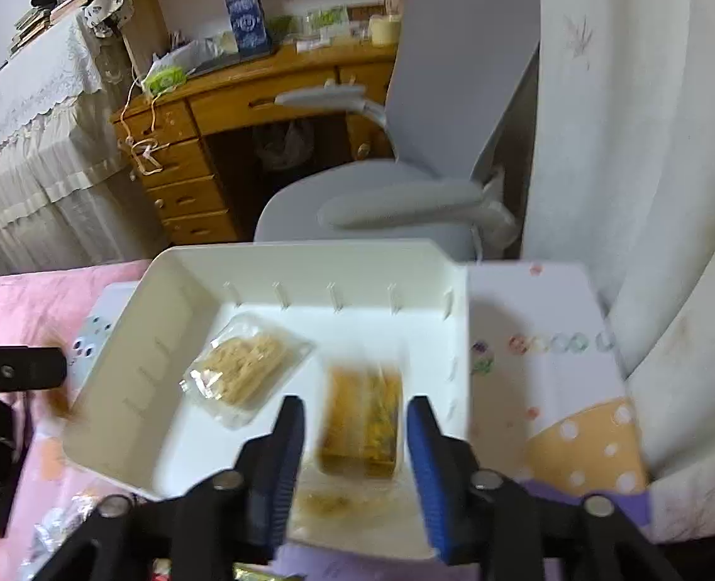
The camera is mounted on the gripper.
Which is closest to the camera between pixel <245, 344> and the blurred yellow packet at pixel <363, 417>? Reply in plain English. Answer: The blurred yellow packet at pixel <363, 417>, it seems.
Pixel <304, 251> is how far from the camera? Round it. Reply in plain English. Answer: Maybe 35 cm.
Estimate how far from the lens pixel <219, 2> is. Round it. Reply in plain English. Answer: Estimated at 118 cm.
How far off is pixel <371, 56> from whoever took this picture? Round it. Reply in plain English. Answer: The camera is 91 cm from pixel <371, 56>.
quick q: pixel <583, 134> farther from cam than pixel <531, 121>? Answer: No.
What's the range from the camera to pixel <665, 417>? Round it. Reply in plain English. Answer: The camera is 22 cm from pixel <665, 417>.
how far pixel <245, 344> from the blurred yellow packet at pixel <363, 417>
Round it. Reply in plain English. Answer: Just about 26 cm.
